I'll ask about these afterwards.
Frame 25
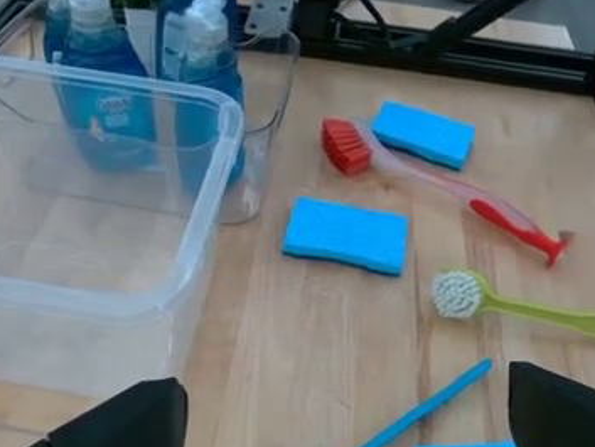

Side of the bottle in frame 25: left.
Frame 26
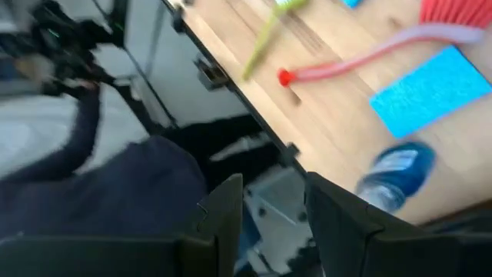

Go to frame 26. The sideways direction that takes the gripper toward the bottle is right.
